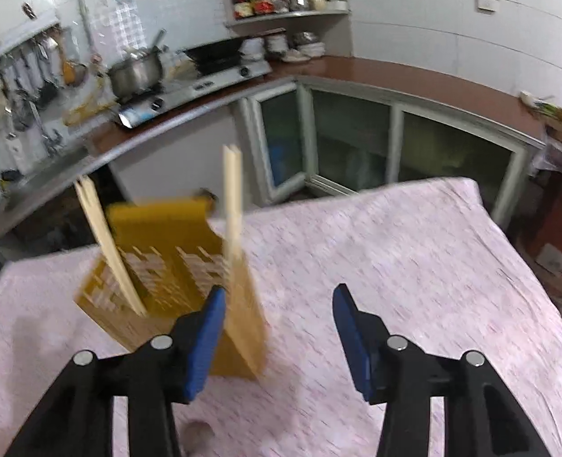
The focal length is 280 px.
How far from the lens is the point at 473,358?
0.063 meters

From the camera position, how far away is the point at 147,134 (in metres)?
0.848

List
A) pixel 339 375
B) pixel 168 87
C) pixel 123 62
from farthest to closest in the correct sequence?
pixel 168 87 > pixel 123 62 > pixel 339 375

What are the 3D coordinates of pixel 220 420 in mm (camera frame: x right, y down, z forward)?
(-60, 195, 224)

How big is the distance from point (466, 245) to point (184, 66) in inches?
60.38

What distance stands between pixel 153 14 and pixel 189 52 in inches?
16.00

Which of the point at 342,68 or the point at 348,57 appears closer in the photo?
the point at 342,68

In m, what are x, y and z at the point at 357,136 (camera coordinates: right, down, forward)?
(0.359, -0.426, 1.204)

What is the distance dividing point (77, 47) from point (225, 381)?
1.483 meters

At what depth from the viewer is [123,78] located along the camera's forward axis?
850 mm

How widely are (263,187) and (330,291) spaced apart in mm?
1121

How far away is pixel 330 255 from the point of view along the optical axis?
36.4 cm

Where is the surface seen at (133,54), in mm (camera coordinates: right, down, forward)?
(-585, -680, 812)

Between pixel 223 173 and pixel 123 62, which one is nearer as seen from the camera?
pixel 123 62

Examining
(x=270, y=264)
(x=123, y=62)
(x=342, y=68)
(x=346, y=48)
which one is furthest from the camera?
(x=346, y=48)

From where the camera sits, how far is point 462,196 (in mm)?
403

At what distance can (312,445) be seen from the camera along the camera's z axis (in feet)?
0.647

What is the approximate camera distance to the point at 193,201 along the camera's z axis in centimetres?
21.5

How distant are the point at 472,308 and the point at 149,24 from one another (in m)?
1.698

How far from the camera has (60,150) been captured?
0.956 metres

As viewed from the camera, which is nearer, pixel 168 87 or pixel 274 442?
pixel 274 442

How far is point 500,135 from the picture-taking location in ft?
2.084

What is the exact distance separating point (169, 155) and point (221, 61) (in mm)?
518
